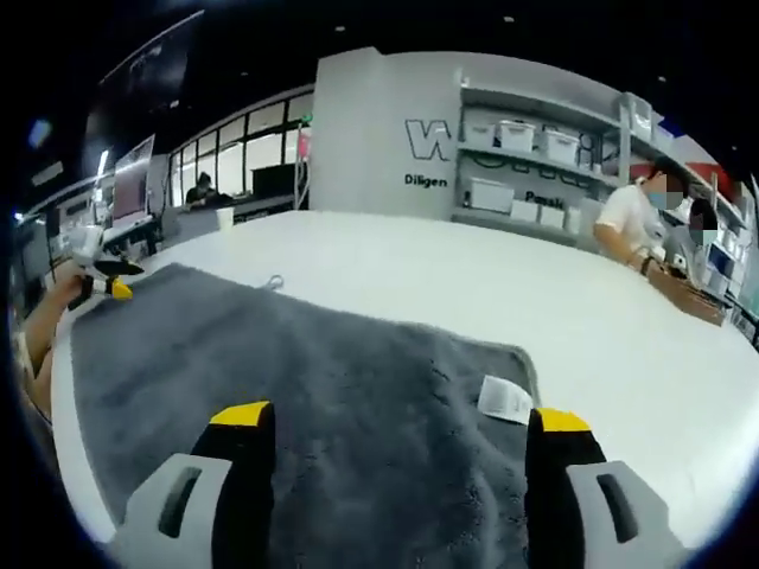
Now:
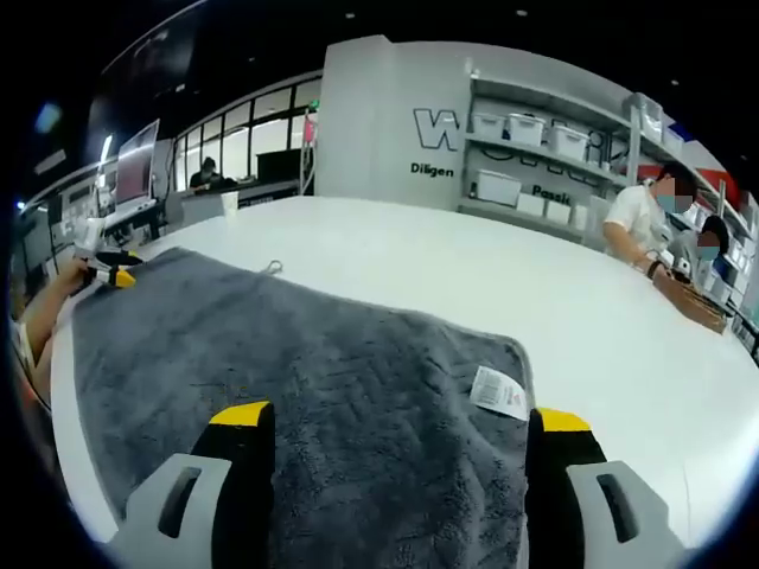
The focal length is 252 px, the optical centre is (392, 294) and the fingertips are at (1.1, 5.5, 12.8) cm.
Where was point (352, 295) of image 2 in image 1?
[354, 309]
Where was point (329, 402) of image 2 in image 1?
[337, 417]
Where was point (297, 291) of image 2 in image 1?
[298, 305]
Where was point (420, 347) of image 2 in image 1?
[425, 359]
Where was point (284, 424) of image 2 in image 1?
[291, 439]
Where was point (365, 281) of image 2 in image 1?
[365, 296]
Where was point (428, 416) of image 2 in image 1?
[437, 427]
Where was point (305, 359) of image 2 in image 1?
[310, 374]
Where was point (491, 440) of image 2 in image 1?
[501, 448]
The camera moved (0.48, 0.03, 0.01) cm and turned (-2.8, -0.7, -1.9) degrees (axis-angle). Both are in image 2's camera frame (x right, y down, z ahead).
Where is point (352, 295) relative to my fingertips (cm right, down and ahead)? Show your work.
Match in image 1: (354, 309)
Lens distortion: small
Without the rotation = (354, 309) rotated by (2.8, 0.7, 1.9) degrees = (357, 295)
Parallax in x = 357 - 352 = 5 px, too small to triangulate
Depth by eye ≈ 30.6 cm
Right of the camera = (x - centre x) × depth / focal length = (352 - 392) × 30.6 / 252 = -4.9 cm
Down from the camera = (y - centre y) × depth / focal length = (295 - 294) × 30.6 / 252 = 0.1 cm
Offset = (right, down, depth) - fingertips = (-4.9, 0.1, 30.6) - (1.1, 5.5, 12.8) = (-6.0, -5.4, 17.8) cm
Would closing now pinch that exact spot? no
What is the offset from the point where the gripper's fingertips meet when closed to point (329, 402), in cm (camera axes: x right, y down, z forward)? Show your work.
Match in image 1: (337, 417)
Lens distortion: small
Without the rotation = (337, 417) rotated by (2.8, 0.7, 1.9) degrees = (338, 400)
Parallax in x = 338 - 329 = 9 px, too small to triangulate
Depth by eye ≈ 16.0 cm
Right of the camera ≈ -4.4 cm
Down from the camera ≈ 7.5 cm
Offset = (right, down, depth) - fingertips = (-4.4, 7.5, 16.0) - (1.1, 5.5, 12.8) = (-5.5, 2.0, 3.2) cm
Would closing now pinch that exact spot? no
